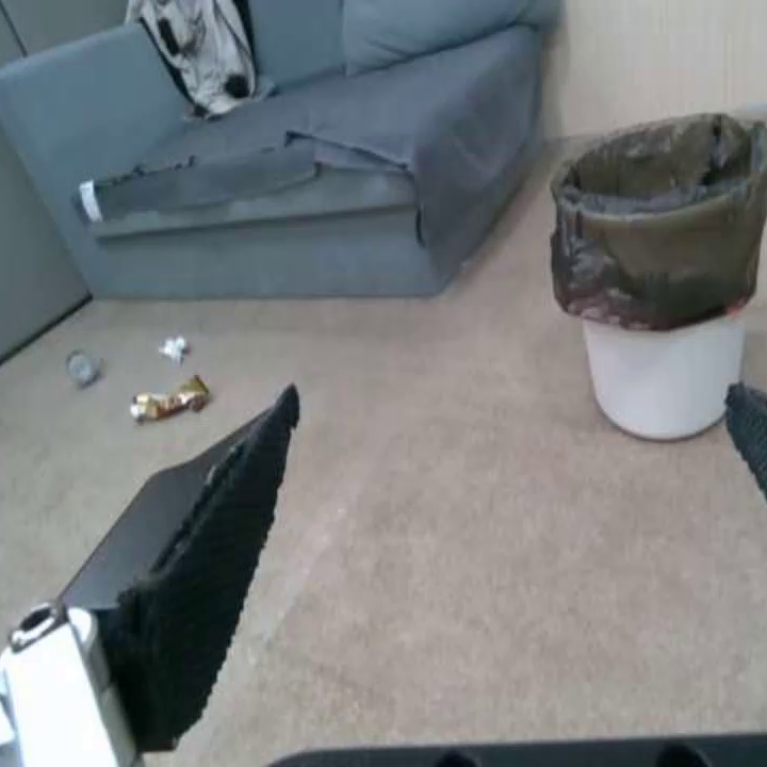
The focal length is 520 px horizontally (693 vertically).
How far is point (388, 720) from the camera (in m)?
0.515
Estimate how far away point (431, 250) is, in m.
1.091
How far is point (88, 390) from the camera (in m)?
1.307
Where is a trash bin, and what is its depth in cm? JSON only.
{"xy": [663, 206], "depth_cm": 53.7}
